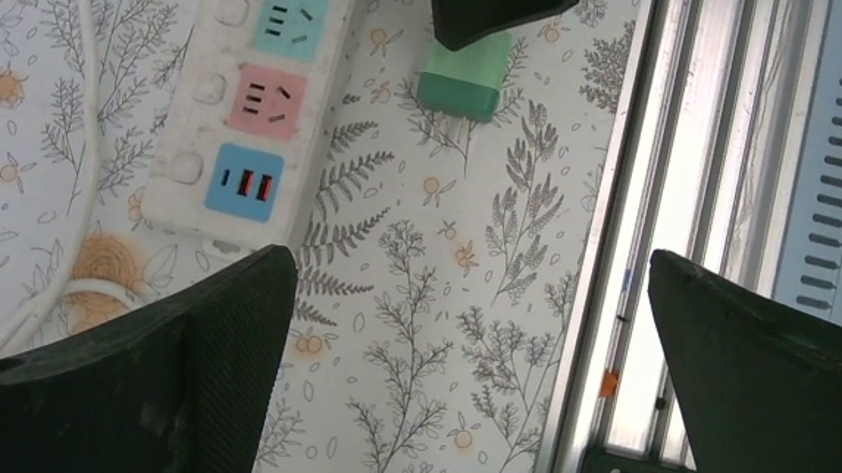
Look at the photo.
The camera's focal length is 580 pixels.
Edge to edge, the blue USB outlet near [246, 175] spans 3.3 cm.
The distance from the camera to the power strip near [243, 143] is 28.8 cm.
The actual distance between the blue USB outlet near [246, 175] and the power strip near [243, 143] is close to 1.6 cm.
